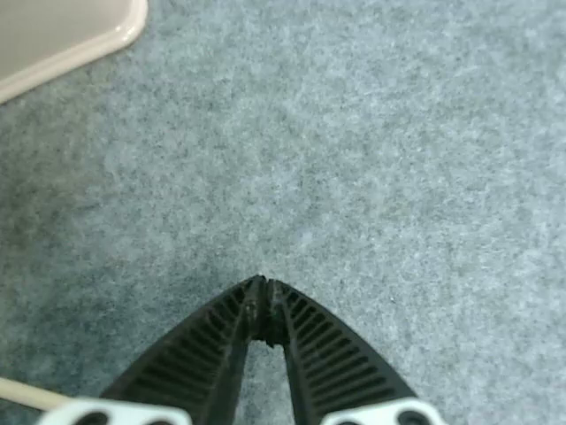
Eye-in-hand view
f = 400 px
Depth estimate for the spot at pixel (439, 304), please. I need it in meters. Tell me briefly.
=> 0.137 metres or so.
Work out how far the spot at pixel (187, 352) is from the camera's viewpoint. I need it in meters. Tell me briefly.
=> Somewhere near 0.091 metres.
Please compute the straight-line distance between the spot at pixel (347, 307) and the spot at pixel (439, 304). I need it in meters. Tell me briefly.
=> My estimate is 0.031 metres.
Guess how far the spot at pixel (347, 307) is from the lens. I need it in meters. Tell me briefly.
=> Roughly 0.138 metres.
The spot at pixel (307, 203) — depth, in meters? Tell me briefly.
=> Roughly 0.145 metres from the viewpoint.
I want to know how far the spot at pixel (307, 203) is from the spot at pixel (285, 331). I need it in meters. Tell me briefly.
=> It's about 0.052 metres.
